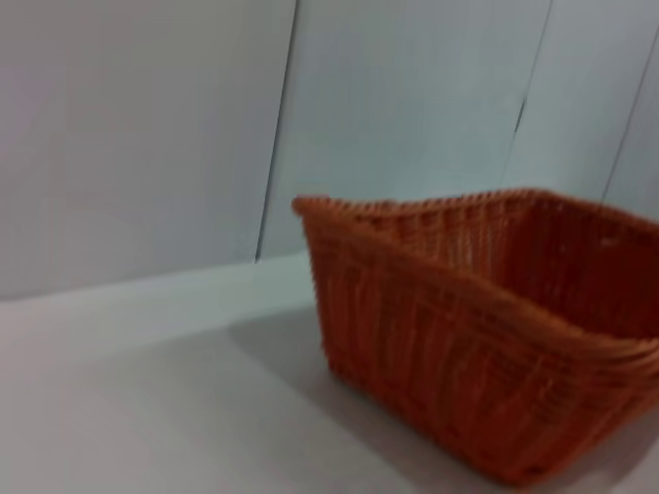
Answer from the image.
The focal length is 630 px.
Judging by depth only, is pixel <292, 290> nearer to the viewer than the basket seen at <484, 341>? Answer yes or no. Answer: No
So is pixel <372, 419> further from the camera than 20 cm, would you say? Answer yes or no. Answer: Yes
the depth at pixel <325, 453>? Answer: About 31.8 cm
